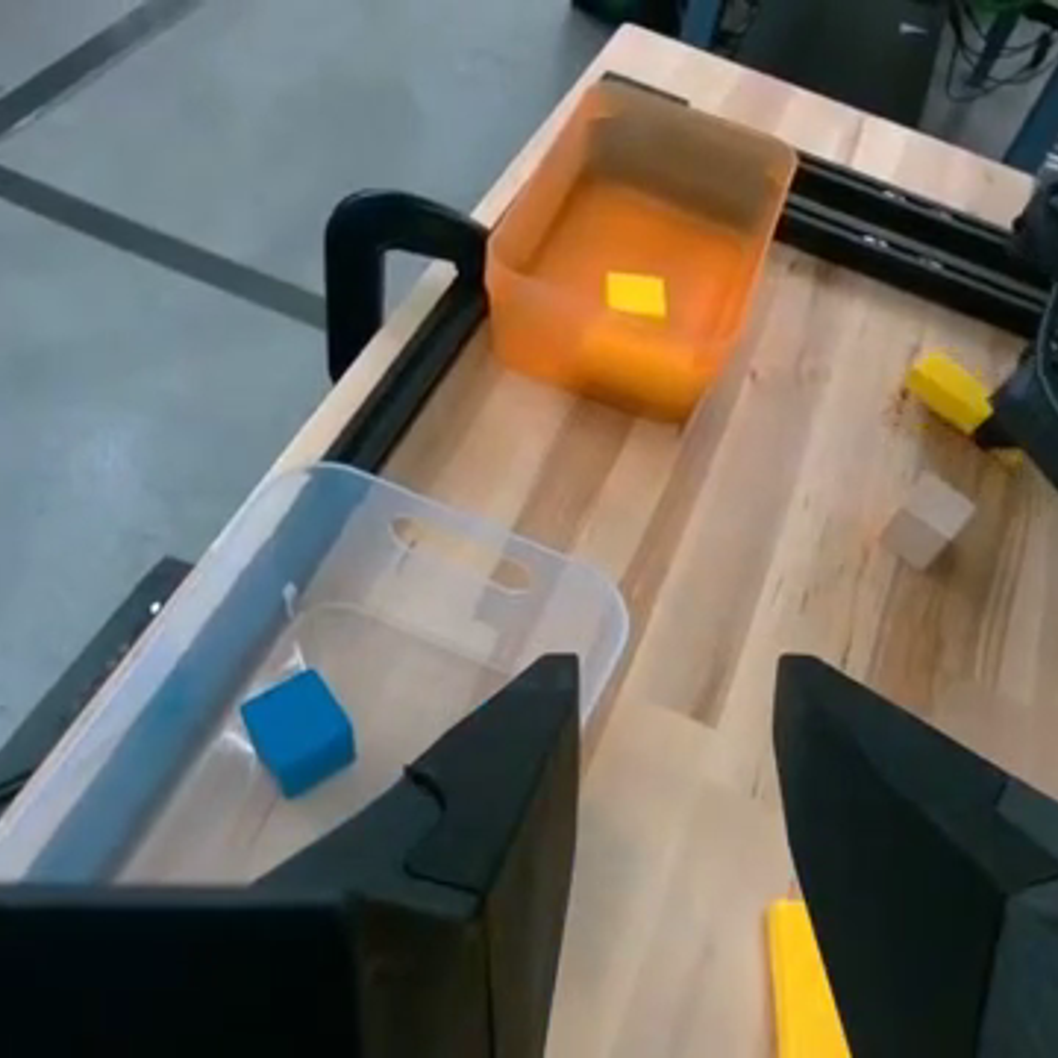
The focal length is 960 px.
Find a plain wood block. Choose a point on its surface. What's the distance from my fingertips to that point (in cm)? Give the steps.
Where the fingertips would meet: pixel (693, 704), depth ≈ 11.0 cm
Plain wood block: pixel (933, 521), depth ≈ 44.7 cm
Forward = object depth − fingertip depth = 44.7 − 11.0 = 33.7 cm
Right of the fingertips ≈ 14.4 cm
Down from the fingertips ≈ -2.7 cm
Total distance = √(forward² + right² + down²) = √(33.7² + 14.4² + (-2.7)²) = 36.7 cm
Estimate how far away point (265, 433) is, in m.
1.524
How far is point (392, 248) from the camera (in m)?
0.500
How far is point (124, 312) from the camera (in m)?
1.623
